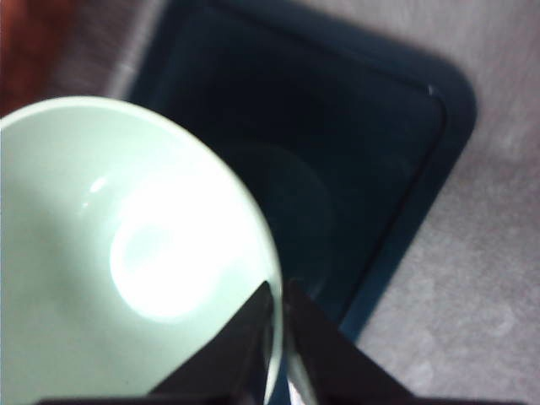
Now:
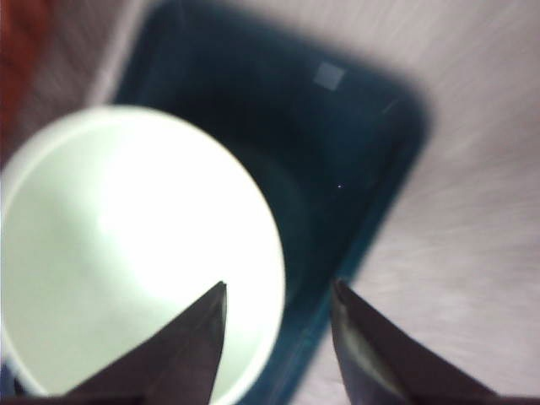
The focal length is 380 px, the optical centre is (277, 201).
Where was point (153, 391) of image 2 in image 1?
on the gripper
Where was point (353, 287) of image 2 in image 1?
[384, 294]
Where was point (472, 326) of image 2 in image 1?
[519, 340]
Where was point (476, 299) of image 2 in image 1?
[525, 310]
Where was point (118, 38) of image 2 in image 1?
[139, 28]
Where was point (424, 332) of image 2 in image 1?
[465, 346]
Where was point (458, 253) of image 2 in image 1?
[505, 259]
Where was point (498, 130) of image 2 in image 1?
out of view
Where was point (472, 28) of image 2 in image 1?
[522, 8]
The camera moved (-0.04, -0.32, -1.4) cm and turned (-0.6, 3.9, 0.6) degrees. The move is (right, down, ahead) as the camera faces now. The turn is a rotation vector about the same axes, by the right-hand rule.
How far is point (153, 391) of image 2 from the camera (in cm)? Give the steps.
In image 1: it moves with the camera, so can't triangulate
Estimated depth: about 6.8 cm
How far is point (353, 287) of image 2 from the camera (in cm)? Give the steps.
In image 1: (384, 294)
Lens distortion: small
Without the rotation = (384, 294) rotated by (0.6, -3.9, -0.6) degrees = (357, 287)
Parallax in x = 357 - 353 = 4 px, too small to triangulate
Estimated depth: about 20.0 cm
